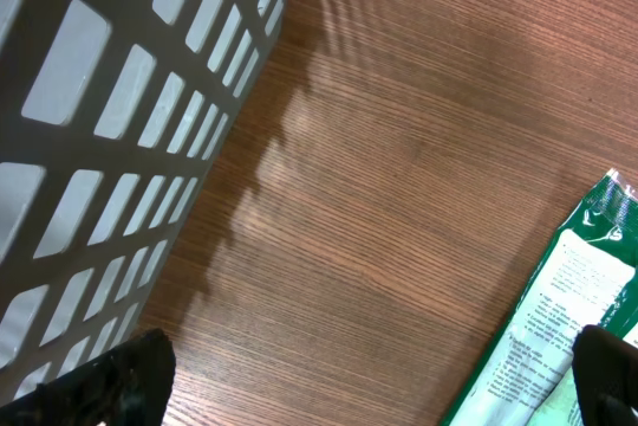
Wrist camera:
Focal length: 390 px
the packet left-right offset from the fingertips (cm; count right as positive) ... 16
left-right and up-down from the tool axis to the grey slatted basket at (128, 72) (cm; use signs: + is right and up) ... [-7, 6]
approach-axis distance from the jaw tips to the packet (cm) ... 13
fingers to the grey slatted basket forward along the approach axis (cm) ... 5
